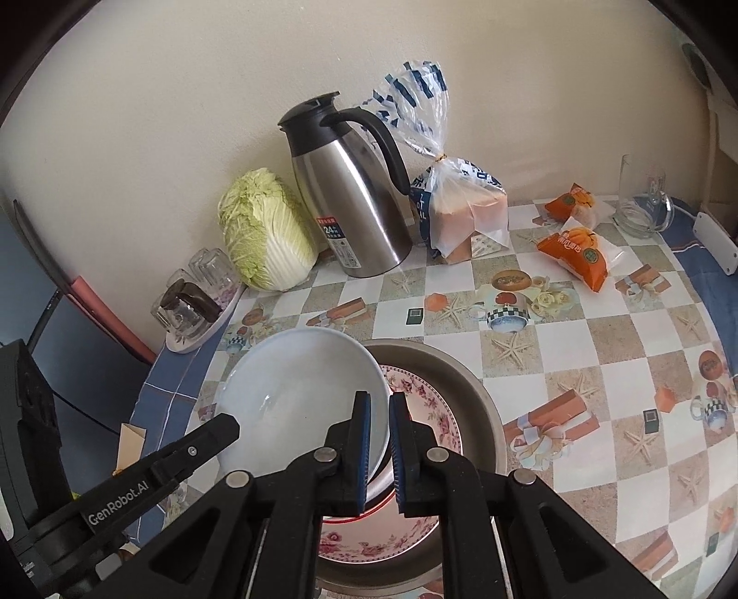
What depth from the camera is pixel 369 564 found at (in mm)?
154

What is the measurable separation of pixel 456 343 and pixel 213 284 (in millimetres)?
540

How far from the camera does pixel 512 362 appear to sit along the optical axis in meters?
0.269

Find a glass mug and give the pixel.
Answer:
[641,197]

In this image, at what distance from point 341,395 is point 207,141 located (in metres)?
0.553

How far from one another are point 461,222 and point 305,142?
21.9 cm

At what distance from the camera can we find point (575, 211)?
1.039 feet

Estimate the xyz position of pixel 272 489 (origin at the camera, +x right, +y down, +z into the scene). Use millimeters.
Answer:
(-29, 47, 67)

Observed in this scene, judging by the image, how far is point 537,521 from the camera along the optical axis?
4.7cm

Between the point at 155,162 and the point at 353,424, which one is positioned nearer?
the point at 353,424

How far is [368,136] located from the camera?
0.307 metres

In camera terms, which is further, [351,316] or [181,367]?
[181,367]

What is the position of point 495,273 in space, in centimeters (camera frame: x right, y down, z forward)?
(16.0, -6.8, 34.7)

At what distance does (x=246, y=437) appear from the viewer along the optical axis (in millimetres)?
161

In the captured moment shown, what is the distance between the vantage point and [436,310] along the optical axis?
0.344 meters

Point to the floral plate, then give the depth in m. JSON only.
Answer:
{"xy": [428, 414], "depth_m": 0.230}

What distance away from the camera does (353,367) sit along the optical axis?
0.164 meters

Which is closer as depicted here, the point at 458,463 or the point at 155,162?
the point at 458,463

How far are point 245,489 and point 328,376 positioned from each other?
0.115 metres
